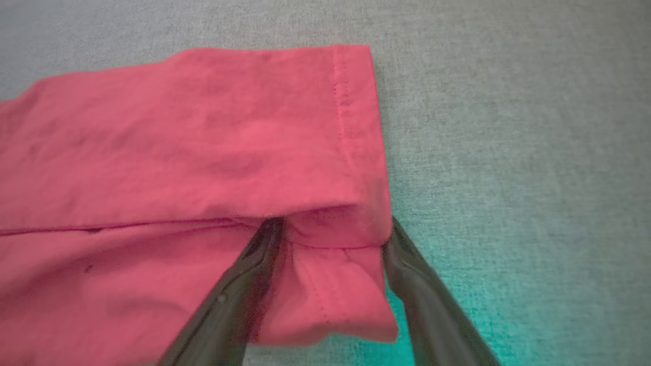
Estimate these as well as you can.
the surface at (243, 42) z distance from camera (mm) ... 139
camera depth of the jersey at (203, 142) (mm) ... 99
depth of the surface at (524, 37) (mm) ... 119
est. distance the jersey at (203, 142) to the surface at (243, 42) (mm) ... 78
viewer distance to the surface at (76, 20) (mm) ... 185
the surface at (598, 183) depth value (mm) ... 94
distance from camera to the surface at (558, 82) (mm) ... 108
